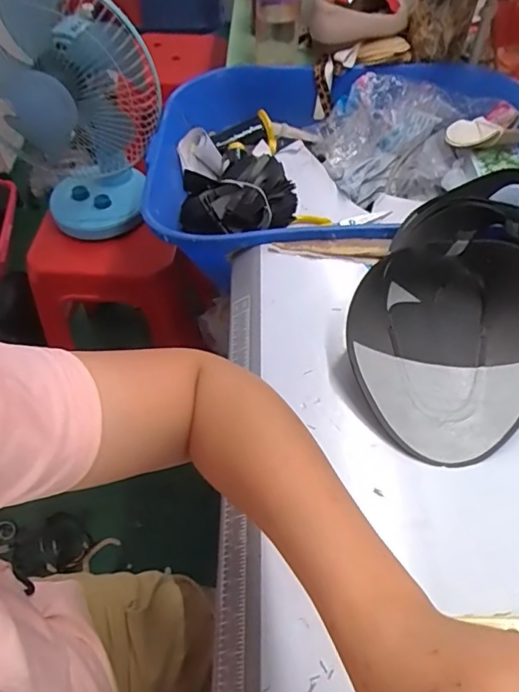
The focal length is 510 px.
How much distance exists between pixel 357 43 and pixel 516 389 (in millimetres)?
789

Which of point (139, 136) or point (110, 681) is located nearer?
point (110, 681)

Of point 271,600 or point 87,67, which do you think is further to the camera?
point 87,67

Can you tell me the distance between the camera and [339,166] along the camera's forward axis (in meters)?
0.920

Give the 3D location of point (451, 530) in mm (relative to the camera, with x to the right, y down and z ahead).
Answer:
(162, 156, 434)

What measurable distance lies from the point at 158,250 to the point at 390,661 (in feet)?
2.999

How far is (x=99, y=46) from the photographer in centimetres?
74.7

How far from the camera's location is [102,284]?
39.95 inches

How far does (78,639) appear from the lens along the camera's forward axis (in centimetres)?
43.8

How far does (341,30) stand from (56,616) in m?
1.044

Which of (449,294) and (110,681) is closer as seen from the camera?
(110,681)

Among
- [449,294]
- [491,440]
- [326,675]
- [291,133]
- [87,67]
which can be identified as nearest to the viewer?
[326,675]

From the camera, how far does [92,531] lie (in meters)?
1.167

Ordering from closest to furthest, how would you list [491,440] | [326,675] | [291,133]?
[326,675], [491,440], [291,133]

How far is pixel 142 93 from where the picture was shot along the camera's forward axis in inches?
33.23

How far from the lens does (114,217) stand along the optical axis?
1048mm

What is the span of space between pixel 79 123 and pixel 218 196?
312 mm

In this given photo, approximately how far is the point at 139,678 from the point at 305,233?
51.0cm

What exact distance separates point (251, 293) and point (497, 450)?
0.303m

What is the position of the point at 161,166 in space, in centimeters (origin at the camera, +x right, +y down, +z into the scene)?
(-15.2, -27.7, 79.2)

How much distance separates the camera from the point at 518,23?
3.133 feet

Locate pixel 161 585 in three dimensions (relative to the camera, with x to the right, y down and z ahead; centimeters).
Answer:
(-10.5, 25.6, 54.3)

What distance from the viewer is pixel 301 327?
0.567 meters
